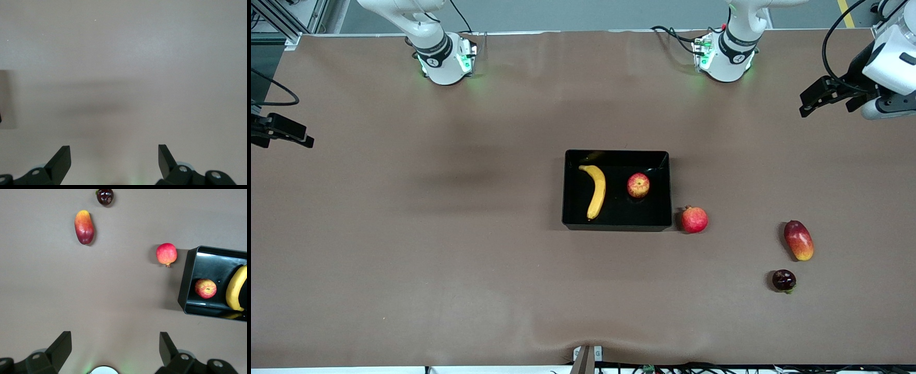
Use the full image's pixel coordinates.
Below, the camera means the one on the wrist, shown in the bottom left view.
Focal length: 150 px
What's the distance to the surface at (x=25, y=356) from the camera position, in inches? Format: JSON
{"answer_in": 27.6}
Report the depth value at the red pomegranate @ (x=167, y=254). (in inches) Format: JSON
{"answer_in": 20.6}
What distance separates the surface at (x=79, y=358) from the box @ (x=187, y=285), in inches? Format: JSON
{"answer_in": 22.8}
does the red-yellow mango @ (x=83, y=226) sit closer to the lens than the surface at (x=76, y=355) does
Format: JSON
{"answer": true}
How far off is the small dark fruit @ (x=105, y=196) from whoever took this picture, in inches? Format: JSON
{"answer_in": 20.3}
The surface at (x=208, y=236) is how far from the camera, in inches? Format: JSON
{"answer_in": 22.6}
Can you tell if the surface at (x=238, y=240) is closer to the camera than the surface at (x=40, y=358)? Format: JSON
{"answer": false}
